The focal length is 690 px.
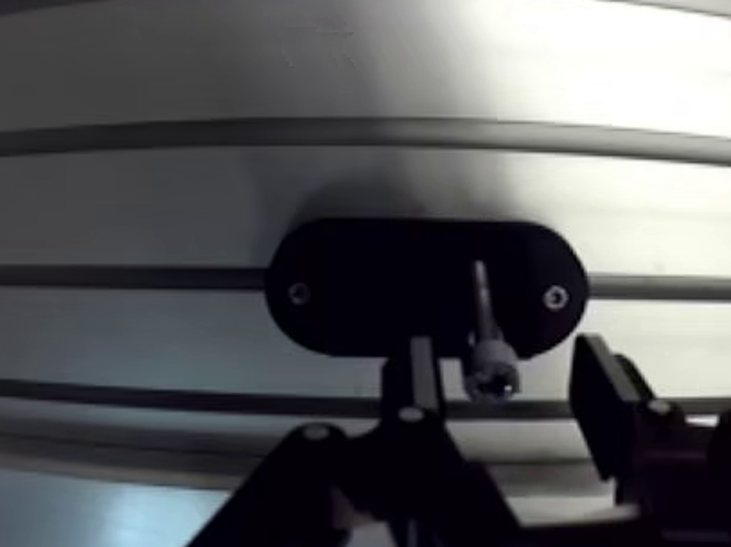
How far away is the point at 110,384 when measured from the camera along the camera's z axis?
24.8 cm

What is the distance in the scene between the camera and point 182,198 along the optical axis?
0.22m

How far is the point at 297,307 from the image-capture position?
0.22 m

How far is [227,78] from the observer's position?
204 millimetres

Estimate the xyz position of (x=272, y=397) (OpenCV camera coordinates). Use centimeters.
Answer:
(-3.5, 4.6, 25.2)

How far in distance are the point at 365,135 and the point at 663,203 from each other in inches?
3.95

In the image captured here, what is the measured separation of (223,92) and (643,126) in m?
0.13

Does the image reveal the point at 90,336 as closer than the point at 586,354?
No

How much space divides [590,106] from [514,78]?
1.00 inches

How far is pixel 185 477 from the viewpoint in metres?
0.25

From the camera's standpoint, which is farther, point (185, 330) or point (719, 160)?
point (185, 330)

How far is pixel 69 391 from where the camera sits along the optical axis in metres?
0.26

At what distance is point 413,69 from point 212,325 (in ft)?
0.36

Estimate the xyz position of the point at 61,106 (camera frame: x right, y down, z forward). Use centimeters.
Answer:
(-10.1, -5.6, 20.9)

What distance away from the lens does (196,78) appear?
0.20 m

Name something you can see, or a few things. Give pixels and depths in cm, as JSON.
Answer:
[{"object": "black oval holder", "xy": [363, 286], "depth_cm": 21.4}]

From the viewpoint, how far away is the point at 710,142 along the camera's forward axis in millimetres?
209

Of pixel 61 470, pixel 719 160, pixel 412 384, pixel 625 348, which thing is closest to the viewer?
pixel 412 384
